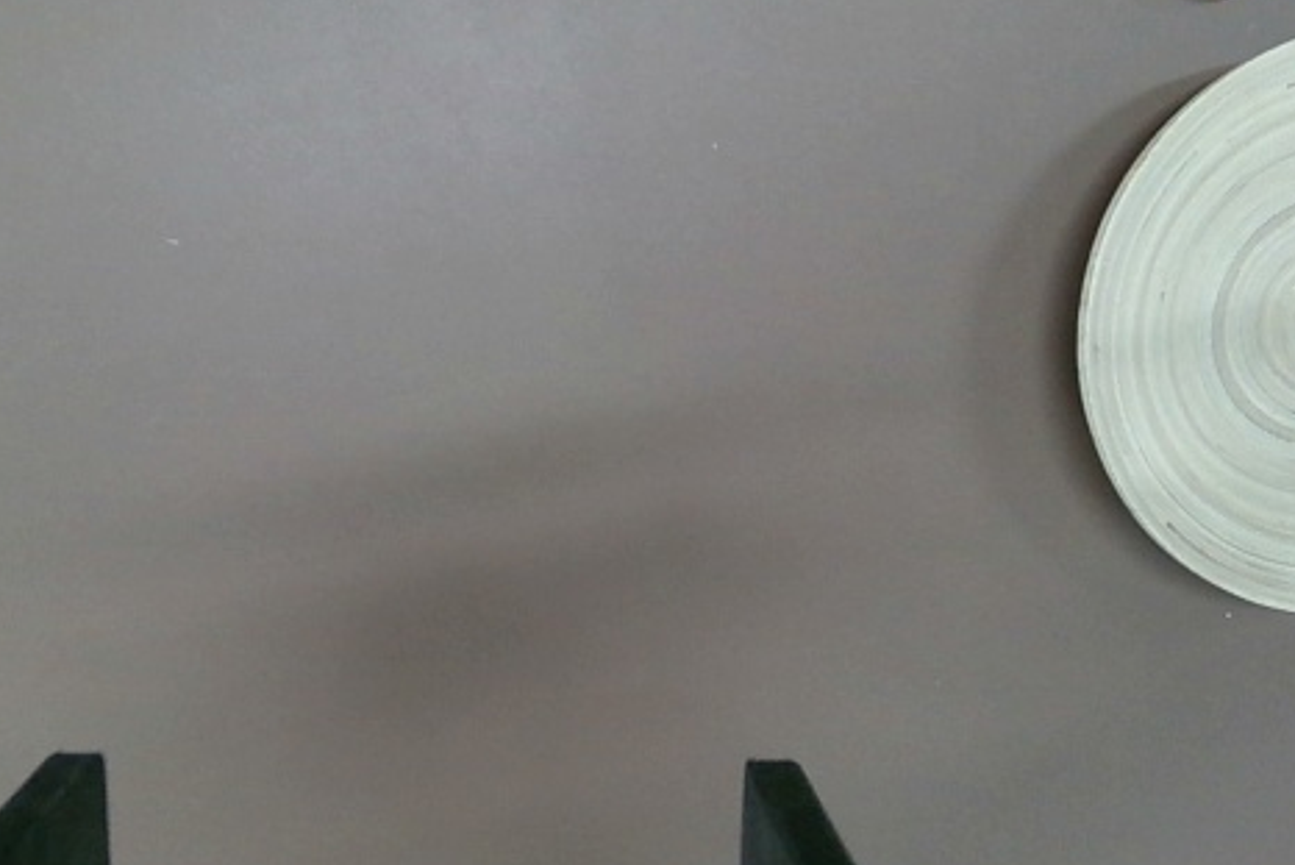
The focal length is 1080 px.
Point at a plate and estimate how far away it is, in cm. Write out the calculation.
Location: (1226, 340)
Edges: (1228, 73), (1228, 591)
Apparent size = 591 - 73 = 518 px
Real size ~ 26.7 cm
Depth = focal length * real size / apparent size = 1080 * 26.7 / 518 = 55.7 cm
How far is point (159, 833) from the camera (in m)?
0.591
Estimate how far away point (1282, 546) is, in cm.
56.8
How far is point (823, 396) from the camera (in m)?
0.565
